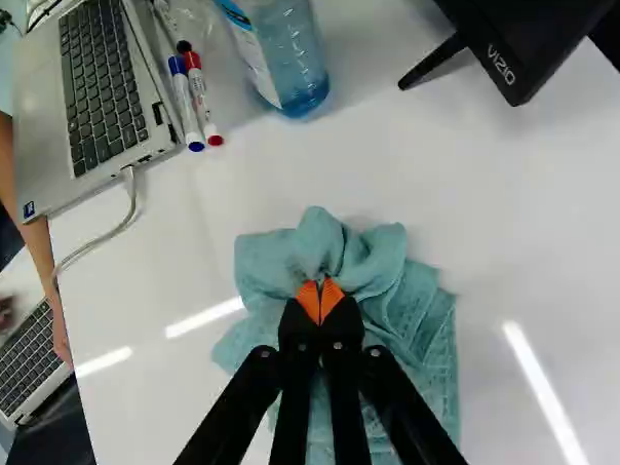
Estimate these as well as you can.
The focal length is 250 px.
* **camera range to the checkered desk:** no checkered desk in view
* **d(the surface at (x=286, y=150), the surface at (x=552, y=64)):** 19.9 cm
* **open laptop in frame:** yes
* **range to the black monitor stand:** 21.6 cm
* **lens-to-blue bottle distance:** 18.8 cm
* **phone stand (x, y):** not in frame
* **lens-to-surface at (x=435, y=44) distance:** 24.3 cm
